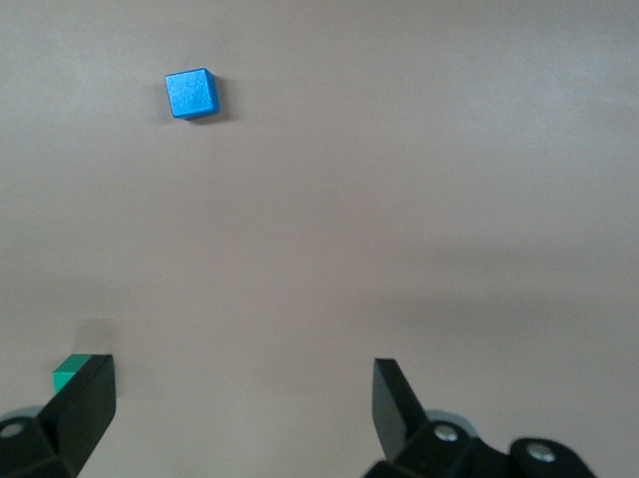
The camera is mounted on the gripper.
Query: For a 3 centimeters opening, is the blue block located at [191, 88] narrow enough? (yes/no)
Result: No.
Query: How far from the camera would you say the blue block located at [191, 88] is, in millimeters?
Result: 506 millimeters.
